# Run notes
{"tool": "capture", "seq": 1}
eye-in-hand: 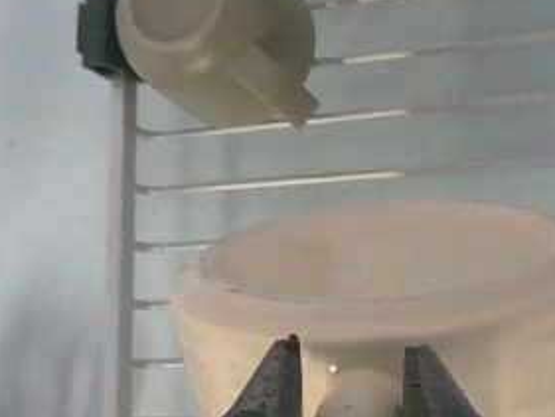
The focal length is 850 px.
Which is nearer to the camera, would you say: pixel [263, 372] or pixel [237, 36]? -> Pixel [263, 372]
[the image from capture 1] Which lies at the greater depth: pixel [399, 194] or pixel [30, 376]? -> Pixel [30, 376]
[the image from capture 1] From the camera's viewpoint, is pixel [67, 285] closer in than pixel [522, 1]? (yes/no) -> No
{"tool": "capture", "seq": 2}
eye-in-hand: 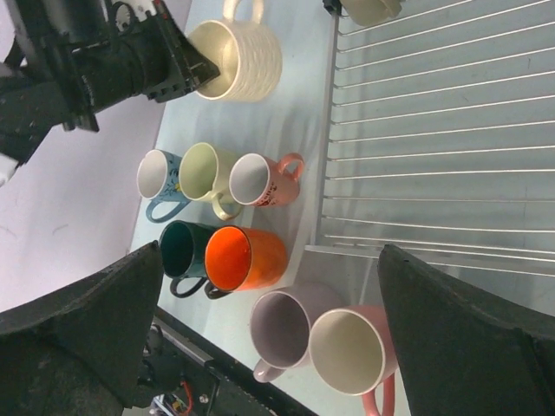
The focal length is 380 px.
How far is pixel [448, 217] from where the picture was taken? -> 42.0 centimetres
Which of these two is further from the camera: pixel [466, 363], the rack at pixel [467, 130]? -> The rack at pixel [467, 130]
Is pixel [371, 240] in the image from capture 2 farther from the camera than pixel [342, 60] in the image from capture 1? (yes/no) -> Yes
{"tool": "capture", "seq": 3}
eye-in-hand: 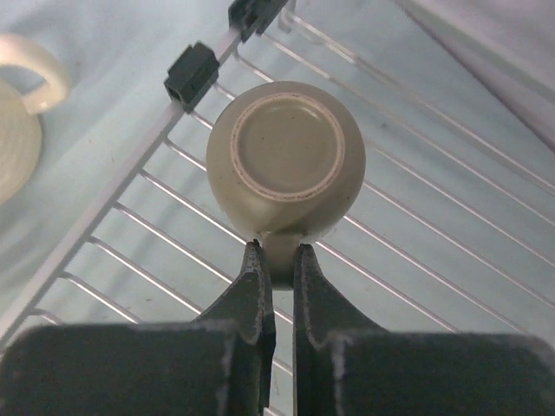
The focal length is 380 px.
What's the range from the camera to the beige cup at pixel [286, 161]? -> 13.3 centimetres
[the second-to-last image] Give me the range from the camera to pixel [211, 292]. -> 53.5 centimetres
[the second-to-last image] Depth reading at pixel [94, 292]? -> 9.3 centimetres
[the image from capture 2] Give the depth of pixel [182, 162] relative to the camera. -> 57.7 centimetres
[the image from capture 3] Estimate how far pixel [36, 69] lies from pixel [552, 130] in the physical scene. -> 36.0 centimetres
